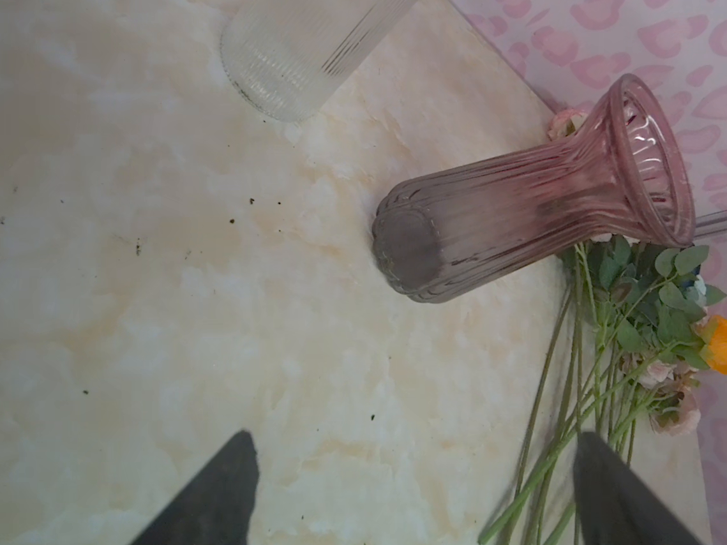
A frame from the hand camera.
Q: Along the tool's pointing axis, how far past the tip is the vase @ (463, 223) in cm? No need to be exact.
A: 21
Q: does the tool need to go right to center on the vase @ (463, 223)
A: yes
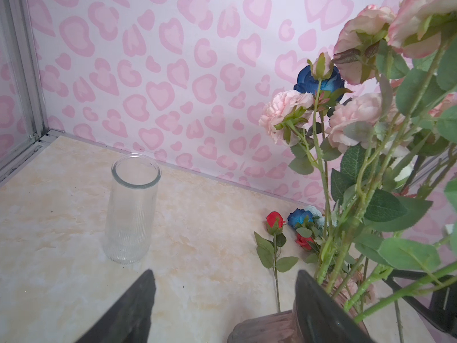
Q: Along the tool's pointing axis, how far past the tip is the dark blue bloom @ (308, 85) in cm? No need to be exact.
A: 24
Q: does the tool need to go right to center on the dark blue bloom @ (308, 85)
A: yes
